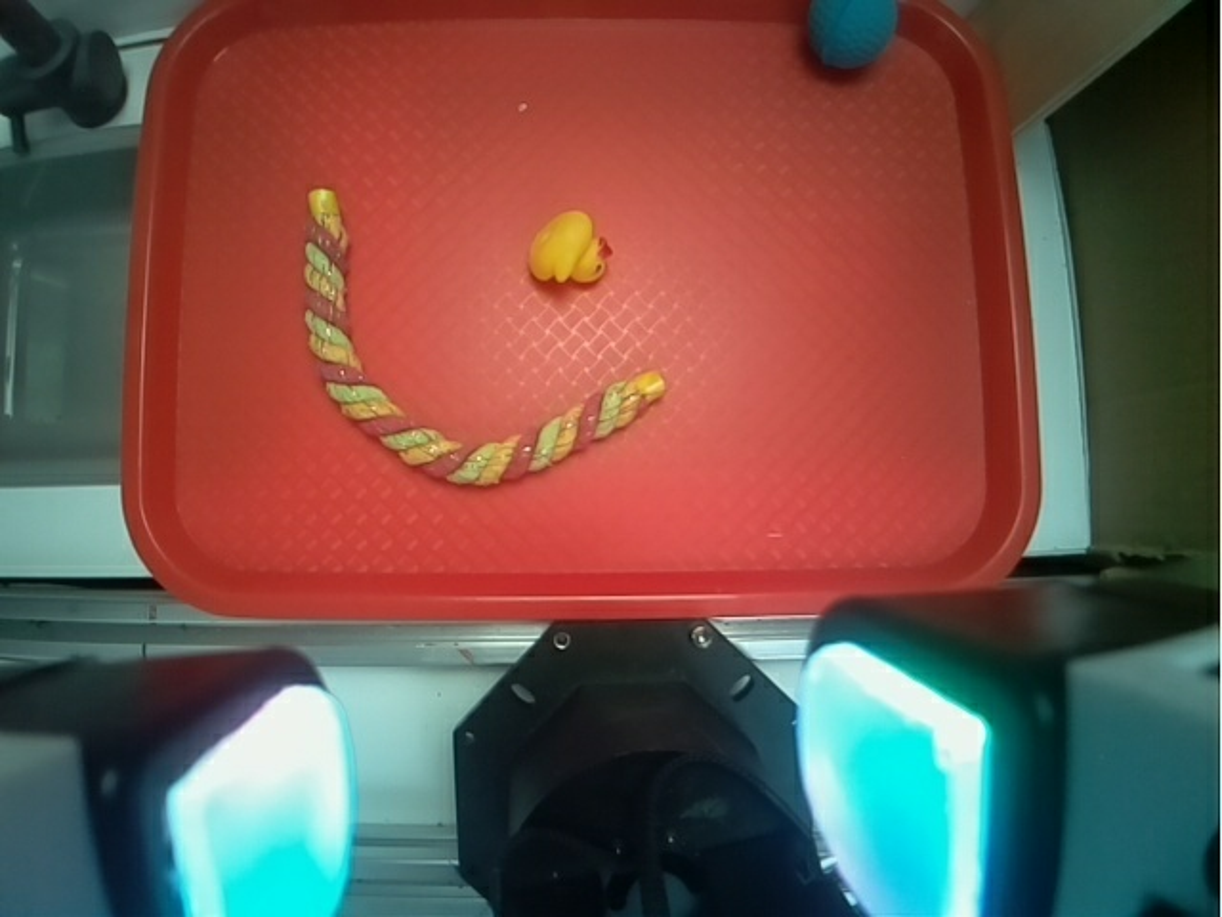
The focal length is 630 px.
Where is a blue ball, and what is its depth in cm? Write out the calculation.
Pixel: (850, 29)
Endpoints: (810, 36), (894, 36)
Span in the image = 894 - 810 = 84 px
True span ≈ 3.9 cm
Depth = focal length · true span / span in the image = 630 · 3.9 / 84 = 29.2 cm
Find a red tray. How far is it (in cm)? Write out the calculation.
Pixel: (172, 514)
Endpoints: (128, 310), (1028, 310)
Span in the image = 1028 - 128 = 900 px
True span ≈ 41.9 cm
Depth = focal length · true span / span in the image = 630 · 41.9 / 900 = 29.3 cm
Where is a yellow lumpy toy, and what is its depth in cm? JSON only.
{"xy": [568, 251], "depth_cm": 27.4}
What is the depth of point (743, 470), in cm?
29.1
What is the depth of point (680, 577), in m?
0.286
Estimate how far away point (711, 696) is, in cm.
27.2
